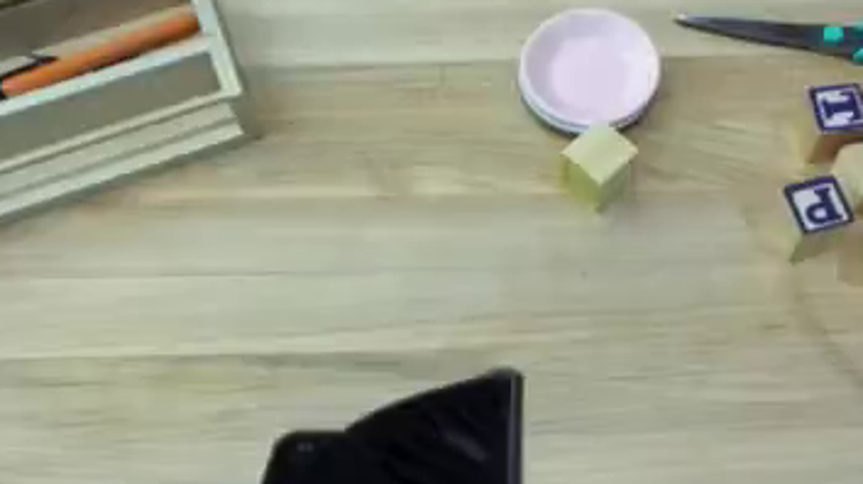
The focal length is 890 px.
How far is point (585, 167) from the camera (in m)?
0.469
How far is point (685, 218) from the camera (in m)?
0.492
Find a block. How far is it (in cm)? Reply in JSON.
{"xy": [597, 157], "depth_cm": 47.1}
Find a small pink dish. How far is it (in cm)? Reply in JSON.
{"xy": [587, 57], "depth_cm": 52.7}
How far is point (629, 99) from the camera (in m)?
0.512
